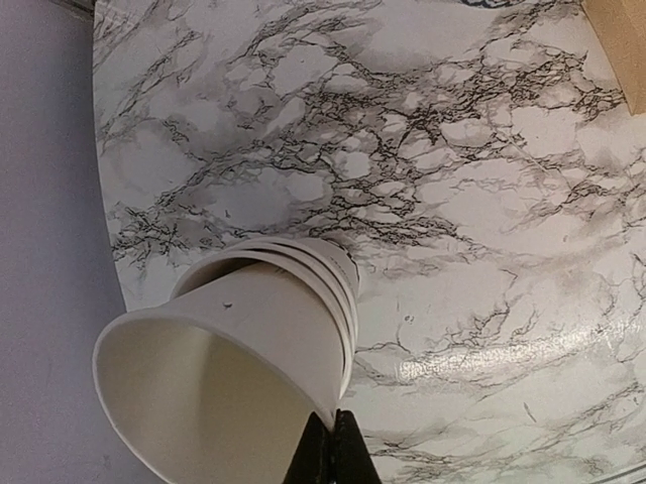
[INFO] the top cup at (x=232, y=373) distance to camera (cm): 15
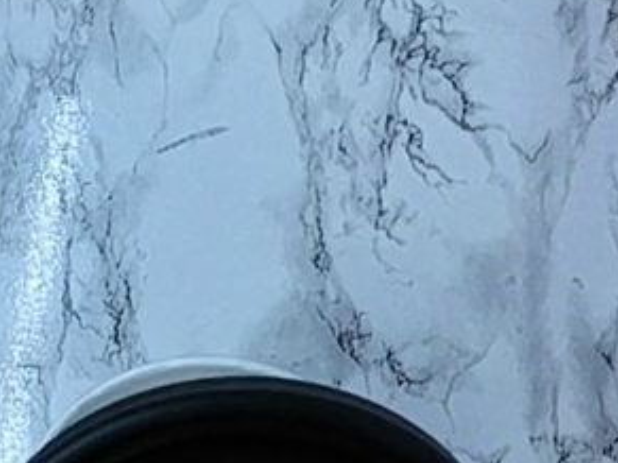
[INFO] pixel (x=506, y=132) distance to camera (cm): 29
